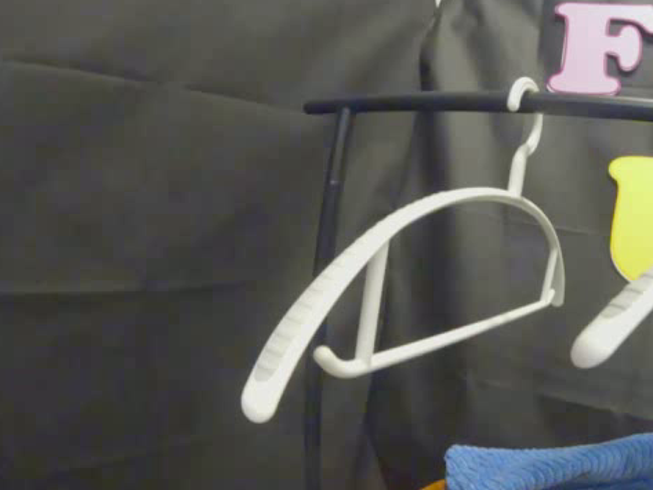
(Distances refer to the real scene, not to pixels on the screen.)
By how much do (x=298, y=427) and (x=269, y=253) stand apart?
438 mm

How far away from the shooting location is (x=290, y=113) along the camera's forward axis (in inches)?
34.67

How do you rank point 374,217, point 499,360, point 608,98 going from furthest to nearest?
point 374,217 → point 499,360 → point 608,98

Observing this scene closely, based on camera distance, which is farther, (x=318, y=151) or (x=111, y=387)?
(x=318, y=151)

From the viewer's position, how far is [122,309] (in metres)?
0.699

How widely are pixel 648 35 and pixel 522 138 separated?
0.458 meters

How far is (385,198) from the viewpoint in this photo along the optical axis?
3.401 ft

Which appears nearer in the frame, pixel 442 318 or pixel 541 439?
pixel 541 439

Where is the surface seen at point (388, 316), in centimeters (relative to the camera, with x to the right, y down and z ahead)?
(14.6, 19.7, 104.5)

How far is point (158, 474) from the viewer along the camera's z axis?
73.2cm

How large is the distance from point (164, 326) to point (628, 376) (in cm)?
87.3

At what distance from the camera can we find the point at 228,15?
77.1 cm

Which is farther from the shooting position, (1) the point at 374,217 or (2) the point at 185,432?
(1) the point at 374,217

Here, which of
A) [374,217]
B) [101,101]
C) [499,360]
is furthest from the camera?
[374,217]

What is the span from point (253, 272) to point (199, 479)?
509mm

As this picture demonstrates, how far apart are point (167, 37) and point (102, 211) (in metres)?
0.368

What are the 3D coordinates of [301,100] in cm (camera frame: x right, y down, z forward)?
(-6.7, -34.4, 89.3)

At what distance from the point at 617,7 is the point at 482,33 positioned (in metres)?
0.379

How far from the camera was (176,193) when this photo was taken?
2.466 feet

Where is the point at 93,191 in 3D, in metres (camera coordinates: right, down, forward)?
(-0.401, -0.099, 0.662)

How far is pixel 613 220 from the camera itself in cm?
76.7

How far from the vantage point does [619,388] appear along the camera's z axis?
2.187 ft

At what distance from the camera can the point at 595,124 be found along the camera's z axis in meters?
0.813
